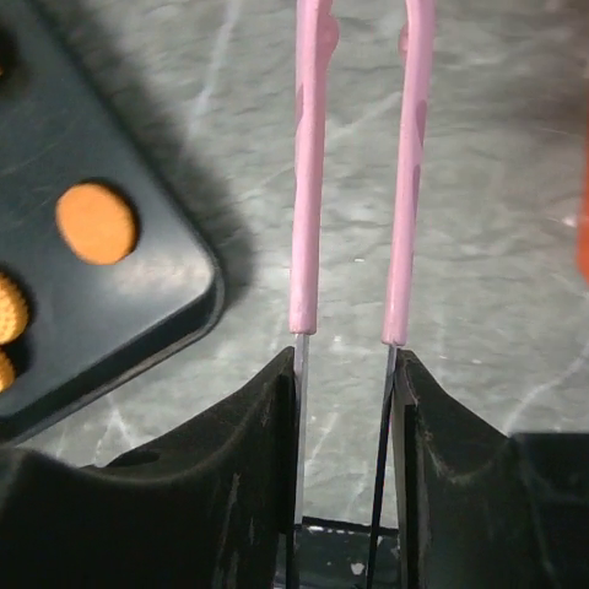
**Question:** How long would a straight line from the thin pink stick @ (x=416, y=37) to the round orange cookie @ (x=95, y=215) be? Tell me briefly.
**Answer:** About 21.1cm, straight-line.

**Question:** Planning a pinch grasp: is the round orange cookie @ (x=95, y=215) narrower than the 1.9cm finger gap?
**Answer:** no

**Question:** Give me the range from the camera to the round orange cookie @ (x=95, y=215). Tell me briefly.
**Answer:** Maybe 27.6cm.

